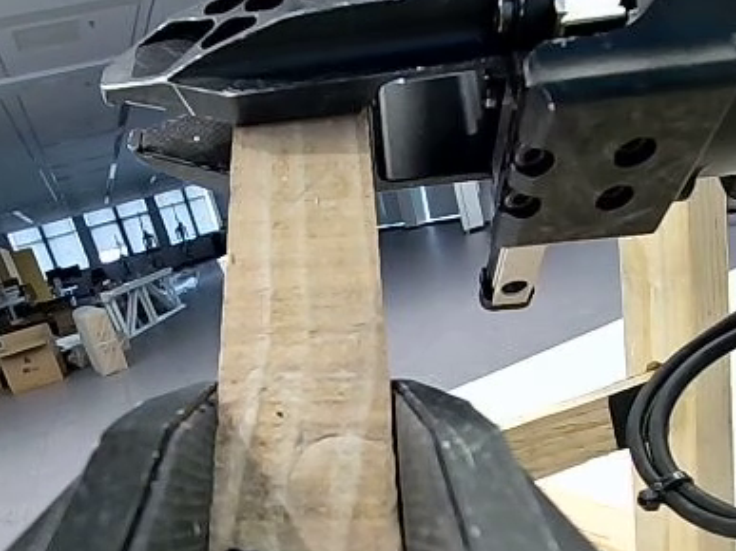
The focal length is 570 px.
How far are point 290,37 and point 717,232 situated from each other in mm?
188

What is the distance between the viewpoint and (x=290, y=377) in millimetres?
88

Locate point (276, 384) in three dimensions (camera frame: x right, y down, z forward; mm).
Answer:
(-14, 17, 88)

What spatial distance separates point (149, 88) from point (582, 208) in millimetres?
85

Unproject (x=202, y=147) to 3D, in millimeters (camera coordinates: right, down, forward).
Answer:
(-37, -28, 131)

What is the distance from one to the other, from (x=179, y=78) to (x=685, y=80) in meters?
0.084

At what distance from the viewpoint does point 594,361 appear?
24.01 inches

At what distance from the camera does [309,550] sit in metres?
0.075

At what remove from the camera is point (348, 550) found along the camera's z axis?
0.076m

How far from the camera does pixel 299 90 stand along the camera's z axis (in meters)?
0.112

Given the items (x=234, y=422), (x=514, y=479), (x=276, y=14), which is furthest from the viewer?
(x=276, y=14)

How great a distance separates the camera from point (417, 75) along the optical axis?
114mm

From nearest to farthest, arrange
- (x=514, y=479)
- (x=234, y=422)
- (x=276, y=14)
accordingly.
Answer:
1. (x=514, y=479)
2. (x=234, y=422)
3. (x=276, y=14)

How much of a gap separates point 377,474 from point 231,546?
0.077 feet

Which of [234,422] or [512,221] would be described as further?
[512,221]

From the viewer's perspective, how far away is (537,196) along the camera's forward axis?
0.109 meters

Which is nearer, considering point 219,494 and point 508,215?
point 219,494

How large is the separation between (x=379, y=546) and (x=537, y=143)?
68 mm

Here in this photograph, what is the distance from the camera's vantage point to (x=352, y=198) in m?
0.105

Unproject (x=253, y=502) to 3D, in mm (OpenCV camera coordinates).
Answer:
(-16, 33, 78)

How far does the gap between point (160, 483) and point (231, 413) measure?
0.027 meters

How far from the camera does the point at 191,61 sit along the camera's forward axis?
11.2 cm

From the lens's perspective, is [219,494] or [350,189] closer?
[219,494]
